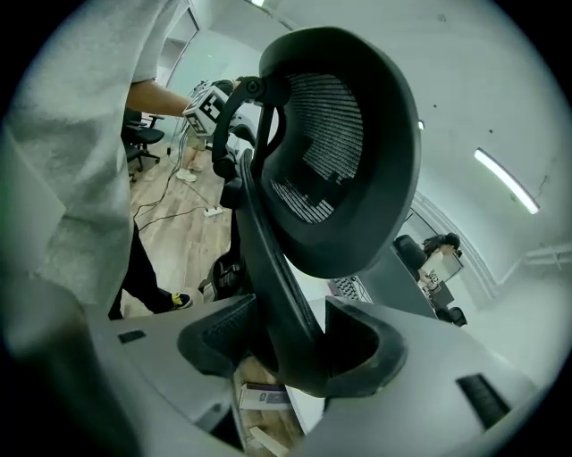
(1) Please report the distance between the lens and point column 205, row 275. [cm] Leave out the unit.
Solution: 97.7
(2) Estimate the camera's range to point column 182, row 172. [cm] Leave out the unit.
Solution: 168.9
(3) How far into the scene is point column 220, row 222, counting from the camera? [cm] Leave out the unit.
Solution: 149.2
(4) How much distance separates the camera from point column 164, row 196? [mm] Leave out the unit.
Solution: 1209
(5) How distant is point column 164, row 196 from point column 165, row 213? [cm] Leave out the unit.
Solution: 29.2
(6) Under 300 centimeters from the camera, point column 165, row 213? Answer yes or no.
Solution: yes
